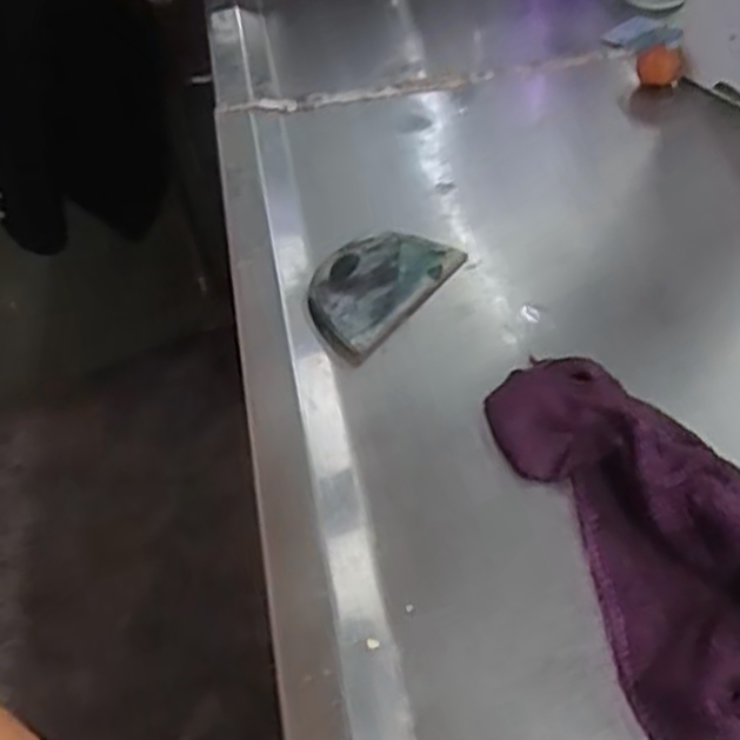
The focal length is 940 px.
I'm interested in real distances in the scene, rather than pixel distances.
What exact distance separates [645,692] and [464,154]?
0.347 meters

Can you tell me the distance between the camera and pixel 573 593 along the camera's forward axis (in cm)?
36.3

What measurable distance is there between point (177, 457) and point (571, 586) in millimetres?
822

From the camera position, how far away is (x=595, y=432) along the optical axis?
0.399m

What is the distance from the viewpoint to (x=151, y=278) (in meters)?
1.485

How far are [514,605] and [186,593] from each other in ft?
2.407

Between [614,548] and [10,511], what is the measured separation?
93.3 centimetres

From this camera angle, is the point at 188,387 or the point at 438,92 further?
the point at 188,387

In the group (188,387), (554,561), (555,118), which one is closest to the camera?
(554,561)

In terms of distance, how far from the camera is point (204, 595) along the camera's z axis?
3.369 ft

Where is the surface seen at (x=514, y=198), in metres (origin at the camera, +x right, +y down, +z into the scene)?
(0.084, -0.100, 0.542)

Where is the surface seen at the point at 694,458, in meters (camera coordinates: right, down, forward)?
(0.131, 0.035, 0.383)

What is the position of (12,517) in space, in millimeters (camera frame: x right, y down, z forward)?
(-424, 173, 1138)

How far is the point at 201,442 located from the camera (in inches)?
44.28

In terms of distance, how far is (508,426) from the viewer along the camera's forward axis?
41.8 cm

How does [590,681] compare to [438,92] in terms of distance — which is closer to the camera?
[590,681]

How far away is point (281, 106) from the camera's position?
61.4 cm

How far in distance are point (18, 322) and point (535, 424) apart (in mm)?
1323

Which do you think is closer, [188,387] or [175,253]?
[188,387]

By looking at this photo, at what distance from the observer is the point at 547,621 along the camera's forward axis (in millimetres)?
357

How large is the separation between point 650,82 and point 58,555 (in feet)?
2.774

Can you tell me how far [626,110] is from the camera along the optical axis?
59.2 centimetres

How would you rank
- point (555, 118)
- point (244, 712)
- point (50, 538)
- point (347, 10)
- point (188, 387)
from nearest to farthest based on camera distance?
point (555, 118) → point (347, 10) → point (244, 712) → point (50, 538) → point (188, 387)
